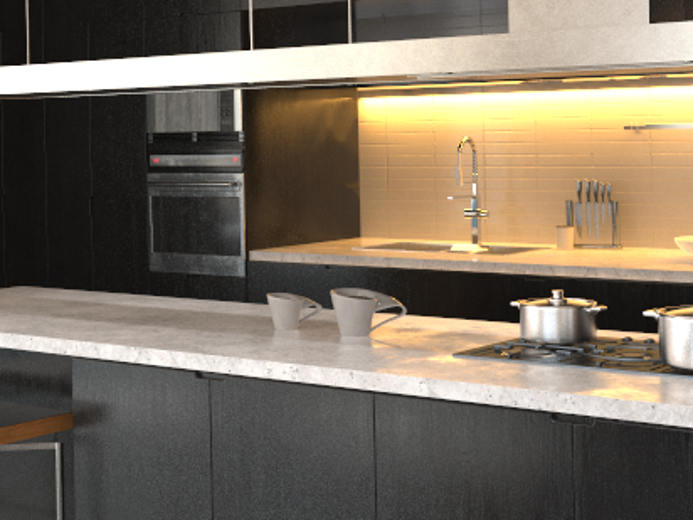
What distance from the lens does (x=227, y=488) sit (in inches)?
162

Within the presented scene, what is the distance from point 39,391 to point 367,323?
127 centimetres

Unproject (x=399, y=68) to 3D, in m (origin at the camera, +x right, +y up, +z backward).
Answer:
(0.14, 0.51, -3.93)

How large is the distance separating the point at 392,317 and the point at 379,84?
308 centimetres

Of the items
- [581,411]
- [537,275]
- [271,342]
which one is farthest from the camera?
[537,275]

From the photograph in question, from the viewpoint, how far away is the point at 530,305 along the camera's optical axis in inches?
163

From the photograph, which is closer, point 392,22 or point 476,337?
point 476,337

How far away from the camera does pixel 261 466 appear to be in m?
4.03

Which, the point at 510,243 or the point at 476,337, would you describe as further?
the point at 510,243

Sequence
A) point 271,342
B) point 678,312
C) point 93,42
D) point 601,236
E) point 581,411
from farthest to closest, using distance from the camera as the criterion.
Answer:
1. point 93,42
2. point 601,236
3. point 271,342
4. point 678,312
5. point 581,411

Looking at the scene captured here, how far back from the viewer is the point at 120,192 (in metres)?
8.06

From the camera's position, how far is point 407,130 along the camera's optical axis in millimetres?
8158

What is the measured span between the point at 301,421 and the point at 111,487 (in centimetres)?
75

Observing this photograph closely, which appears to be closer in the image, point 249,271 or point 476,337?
point 476,337

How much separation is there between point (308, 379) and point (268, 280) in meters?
3.61

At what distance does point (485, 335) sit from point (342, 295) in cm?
44

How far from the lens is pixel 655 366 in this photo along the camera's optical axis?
382cm

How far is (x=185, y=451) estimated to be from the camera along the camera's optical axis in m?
4.19

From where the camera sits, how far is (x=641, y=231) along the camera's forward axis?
7.42 meters

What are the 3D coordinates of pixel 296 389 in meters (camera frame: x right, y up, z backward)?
(-0.13, -0.34, -3.94)

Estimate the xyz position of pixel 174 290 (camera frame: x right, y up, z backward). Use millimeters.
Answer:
(-912, -160, -7887)

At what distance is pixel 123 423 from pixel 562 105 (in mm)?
3915

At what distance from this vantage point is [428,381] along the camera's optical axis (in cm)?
370
